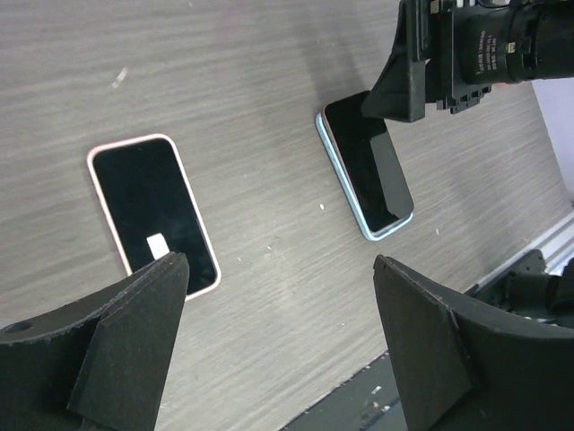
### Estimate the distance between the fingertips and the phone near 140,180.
21.0 cm

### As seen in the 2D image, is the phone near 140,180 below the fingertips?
no

